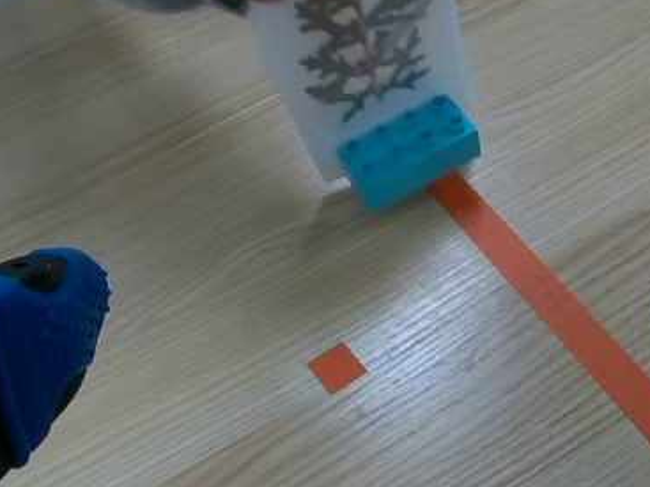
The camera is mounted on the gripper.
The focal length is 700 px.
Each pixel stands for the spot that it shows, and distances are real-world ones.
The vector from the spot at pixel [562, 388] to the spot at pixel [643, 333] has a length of 4.7 centimetres.
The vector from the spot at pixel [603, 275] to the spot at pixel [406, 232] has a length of 9.7 centimetres.
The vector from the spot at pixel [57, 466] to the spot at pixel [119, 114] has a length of 21.9 centimetres.
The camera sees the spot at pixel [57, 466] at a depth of 31.0 centimetres.
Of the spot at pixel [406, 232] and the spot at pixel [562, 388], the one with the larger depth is the spot at pixel [406, 232].
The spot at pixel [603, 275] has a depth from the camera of 32.9 centimetres.
